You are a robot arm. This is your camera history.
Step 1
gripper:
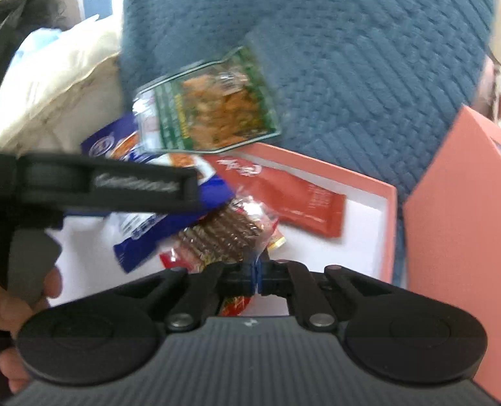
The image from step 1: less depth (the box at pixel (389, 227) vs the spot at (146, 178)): the spot at (146, 178)
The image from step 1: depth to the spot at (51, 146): 18.1 centimetres
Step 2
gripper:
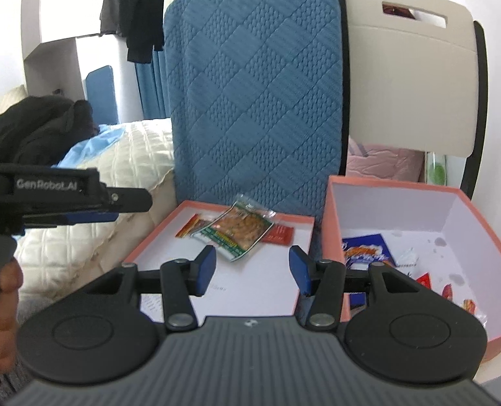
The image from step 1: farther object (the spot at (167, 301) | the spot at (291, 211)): the spot at (291, 211)
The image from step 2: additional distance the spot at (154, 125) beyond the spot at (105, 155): 24.3 centimetres
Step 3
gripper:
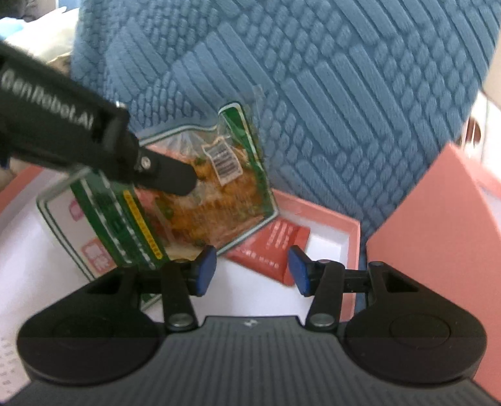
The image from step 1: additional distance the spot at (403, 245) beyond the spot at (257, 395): 16.1 centimetres
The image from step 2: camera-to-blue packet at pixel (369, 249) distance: 36.9 centimetres
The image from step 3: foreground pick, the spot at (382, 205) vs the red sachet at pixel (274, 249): the red sachet at pixel (274, 249)
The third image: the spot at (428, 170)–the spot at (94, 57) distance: 32.4 centimetres
